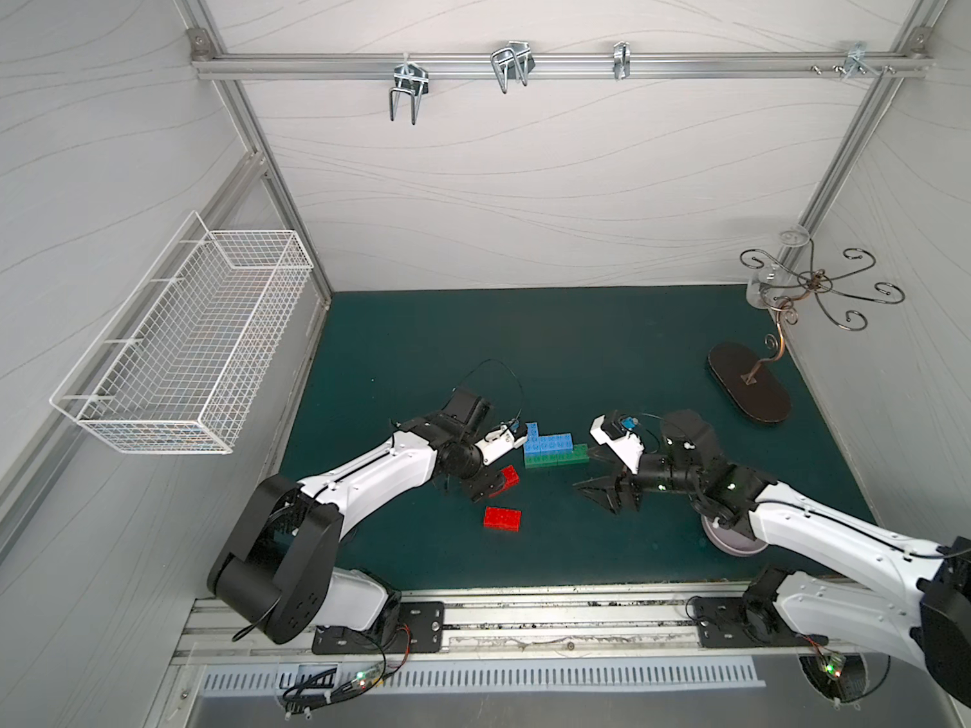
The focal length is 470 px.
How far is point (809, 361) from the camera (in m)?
1.158
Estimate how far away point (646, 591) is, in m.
0.810
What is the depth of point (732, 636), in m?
0.746
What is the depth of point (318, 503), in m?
0.461
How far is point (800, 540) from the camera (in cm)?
54.2
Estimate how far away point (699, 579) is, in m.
0.806
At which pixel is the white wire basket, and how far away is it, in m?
(181, 367), 0.696 m
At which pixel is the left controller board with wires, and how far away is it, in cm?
(302, 686), 70.9 cm
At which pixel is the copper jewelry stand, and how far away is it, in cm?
(762, 386), 103.5 cm
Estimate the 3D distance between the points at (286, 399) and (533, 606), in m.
0.710
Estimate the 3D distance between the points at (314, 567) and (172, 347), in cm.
46.7
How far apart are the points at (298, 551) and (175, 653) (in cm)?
55.0
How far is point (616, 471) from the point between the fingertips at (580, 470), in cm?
9.0
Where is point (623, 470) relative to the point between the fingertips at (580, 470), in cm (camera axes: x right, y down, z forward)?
5.6, -2.3, -7.6
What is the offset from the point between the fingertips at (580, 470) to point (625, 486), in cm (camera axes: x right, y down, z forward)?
5.7, -0.2, -8.9
